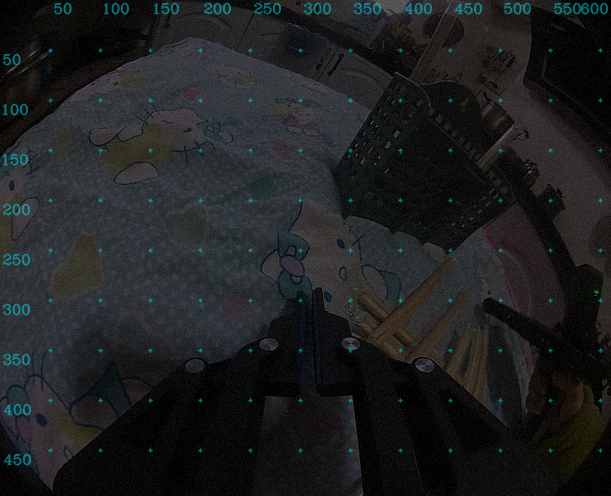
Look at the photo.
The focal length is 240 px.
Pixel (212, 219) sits thirteen centimetres from the camera.
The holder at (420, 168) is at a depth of sixteen centimetres.
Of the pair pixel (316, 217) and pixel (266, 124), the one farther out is pixel (266, 124).
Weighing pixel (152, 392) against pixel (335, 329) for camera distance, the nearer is pixel (152, 392).
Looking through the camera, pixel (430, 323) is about seventeen centimetres away.
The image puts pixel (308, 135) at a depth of twenty-five centimetres.
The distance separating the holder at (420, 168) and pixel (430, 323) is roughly thirteen centimetres.
